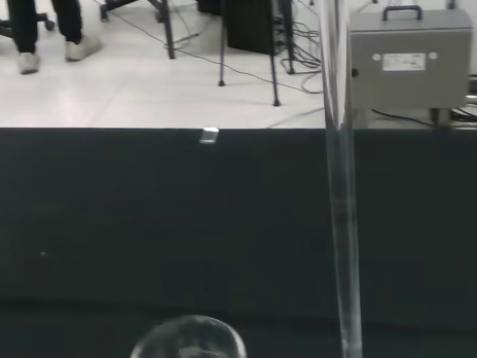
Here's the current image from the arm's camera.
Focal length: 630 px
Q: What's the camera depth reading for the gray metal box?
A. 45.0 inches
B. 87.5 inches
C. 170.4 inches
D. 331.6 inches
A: B. 87.5 inches
